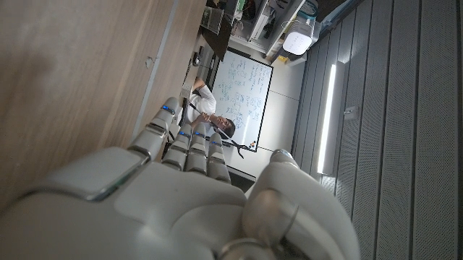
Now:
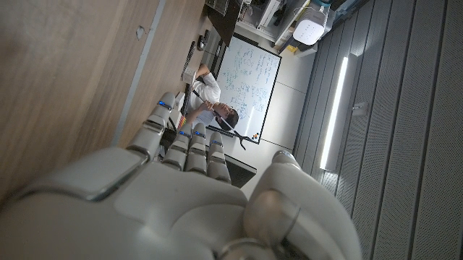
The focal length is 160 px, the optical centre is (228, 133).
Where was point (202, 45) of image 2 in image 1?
[197, 61]
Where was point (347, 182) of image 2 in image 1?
[344, 185]
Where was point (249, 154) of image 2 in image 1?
[247, 162]
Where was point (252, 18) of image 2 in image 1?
[243, 32]
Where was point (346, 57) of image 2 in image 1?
[334, 64]
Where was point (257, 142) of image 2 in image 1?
[255, 150]
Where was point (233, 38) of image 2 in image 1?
[226, 52]
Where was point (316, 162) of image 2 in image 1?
[313, 167]
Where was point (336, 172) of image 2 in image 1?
[333, 176]
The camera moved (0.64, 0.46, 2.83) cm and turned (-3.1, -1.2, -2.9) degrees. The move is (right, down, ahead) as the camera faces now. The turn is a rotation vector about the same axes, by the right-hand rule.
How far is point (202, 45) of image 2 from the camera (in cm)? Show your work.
Match in image 1: (197, 61)
Lens distortion: small, but non-square pixels can throw off triangulation
Estimated depth ≈ 96.4 cm
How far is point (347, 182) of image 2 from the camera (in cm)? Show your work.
Match in image 1: (344, 185)
Lens distortion: small
Corrected for the turn = (344, 185) rotated by (3.1, 1.2, 2.9) degrees = (345, 182)
Shift in x = 345 - 347 = -2 px, too small to triangulate
Estimated depth ≈ 151.1 cm
